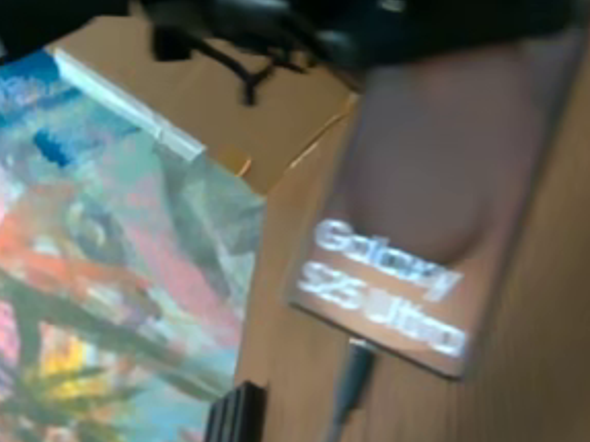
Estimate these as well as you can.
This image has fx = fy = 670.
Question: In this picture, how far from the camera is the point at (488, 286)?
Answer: 9.2 inches

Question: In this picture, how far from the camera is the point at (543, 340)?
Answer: 15.3 inches

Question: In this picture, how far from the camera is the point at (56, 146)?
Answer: 36.3 inches

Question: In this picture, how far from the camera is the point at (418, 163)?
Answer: 9.8 inches

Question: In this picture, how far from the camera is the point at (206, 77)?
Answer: 32.2 inches

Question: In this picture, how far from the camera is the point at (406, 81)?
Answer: 10.1 inches

